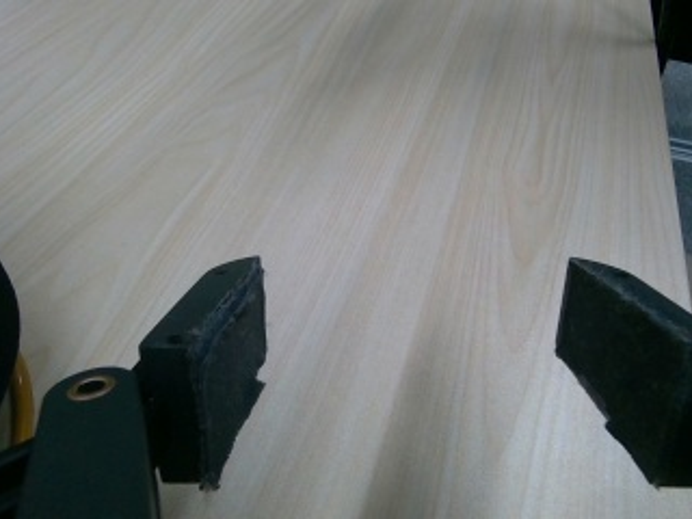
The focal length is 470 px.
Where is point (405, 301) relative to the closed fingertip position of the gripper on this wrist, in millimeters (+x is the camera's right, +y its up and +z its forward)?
(8, -10, 78)

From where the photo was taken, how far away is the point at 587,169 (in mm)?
236

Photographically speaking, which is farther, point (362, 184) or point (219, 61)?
point (219, 61)

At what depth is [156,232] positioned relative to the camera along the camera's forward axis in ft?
0.717

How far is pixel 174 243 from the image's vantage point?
0.214m

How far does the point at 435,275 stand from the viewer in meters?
0.198

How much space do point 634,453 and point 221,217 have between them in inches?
7.42

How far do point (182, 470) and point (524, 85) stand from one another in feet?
0.940

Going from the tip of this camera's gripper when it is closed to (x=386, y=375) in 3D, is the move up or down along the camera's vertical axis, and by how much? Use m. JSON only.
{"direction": "down", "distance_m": 0.035}

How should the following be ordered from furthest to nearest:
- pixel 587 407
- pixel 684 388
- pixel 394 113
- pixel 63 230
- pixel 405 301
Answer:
1. pixel 394 113
2. pixel 63 230
3. pixel 405 301
4. pixel 587 407
5. pixel 684 388

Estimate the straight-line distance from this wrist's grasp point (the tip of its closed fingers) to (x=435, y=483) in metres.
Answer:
0.074

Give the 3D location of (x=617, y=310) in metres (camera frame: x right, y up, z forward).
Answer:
(0.049, -0.009, 0.082)

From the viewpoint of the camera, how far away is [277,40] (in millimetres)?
326

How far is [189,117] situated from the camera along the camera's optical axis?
27.2 centimetres

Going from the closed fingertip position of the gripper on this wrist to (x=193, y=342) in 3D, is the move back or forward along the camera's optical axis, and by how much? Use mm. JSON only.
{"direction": "back", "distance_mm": 42}

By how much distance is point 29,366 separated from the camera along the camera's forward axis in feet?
0.588

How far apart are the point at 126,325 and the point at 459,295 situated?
0.437 ft

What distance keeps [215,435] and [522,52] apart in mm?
317

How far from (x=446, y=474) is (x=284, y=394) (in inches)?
2.42

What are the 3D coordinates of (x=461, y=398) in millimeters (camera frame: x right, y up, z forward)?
(41, -50, 165)

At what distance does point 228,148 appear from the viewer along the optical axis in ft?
0.836

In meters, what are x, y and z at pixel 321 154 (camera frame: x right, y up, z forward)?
(-0.013, 0.055, 0.249)

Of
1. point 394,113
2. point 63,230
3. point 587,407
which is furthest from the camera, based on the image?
point 394,113

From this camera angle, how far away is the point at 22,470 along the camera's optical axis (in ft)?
0.206

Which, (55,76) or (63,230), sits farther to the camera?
(55,76)

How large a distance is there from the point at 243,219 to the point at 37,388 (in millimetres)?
102

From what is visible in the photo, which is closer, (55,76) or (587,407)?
(587,407)
